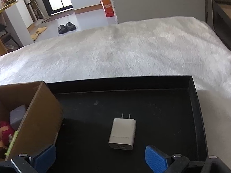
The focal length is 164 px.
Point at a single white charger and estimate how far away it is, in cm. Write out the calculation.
Location: (122, 134)
Edges: (120, 149), (124, 118)
Apparent size = √((124 - 120)² + (149 - 118)²) = 31 px
Real size ≈ 4.9 cm
Distance = focal length · real size / apparent size = 164 · 4.9 / 31 = 25.9 cm
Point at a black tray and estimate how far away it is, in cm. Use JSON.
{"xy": [194, 99], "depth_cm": 24.4}
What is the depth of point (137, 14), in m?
1.32
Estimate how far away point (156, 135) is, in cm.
24.6
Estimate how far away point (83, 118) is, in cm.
30.6
